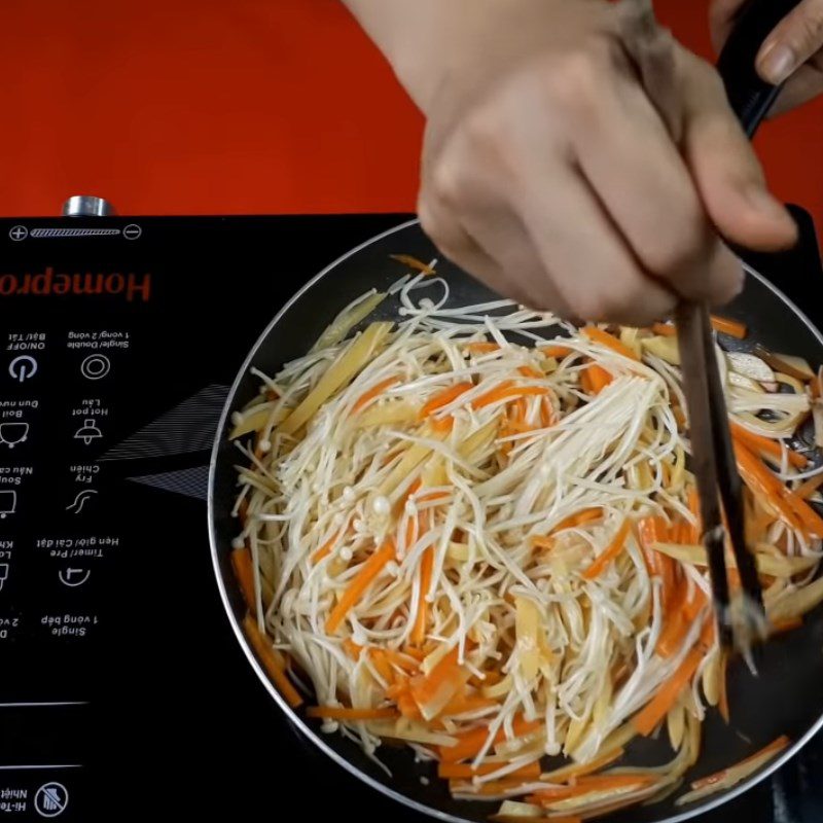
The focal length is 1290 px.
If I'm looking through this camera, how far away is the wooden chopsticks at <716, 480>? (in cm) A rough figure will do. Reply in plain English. In camera coordinates, the wooden chopsticks at <716, 480> has a depth of 50 cm.
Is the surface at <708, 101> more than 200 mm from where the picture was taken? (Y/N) Y
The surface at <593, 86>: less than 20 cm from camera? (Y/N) N
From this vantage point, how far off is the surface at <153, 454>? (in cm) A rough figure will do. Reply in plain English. The surface at <153, 454> sits 74 cm from the camera.
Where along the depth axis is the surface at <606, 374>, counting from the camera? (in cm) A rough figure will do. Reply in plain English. The surface at <606, 374> appears at a camera distance of 74 cm.
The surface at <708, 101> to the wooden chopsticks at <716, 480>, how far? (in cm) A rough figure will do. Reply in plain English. Straight-line distance, the surface at <708, 101> to the wooden chopsticks at <716, 480>: 15 cm.
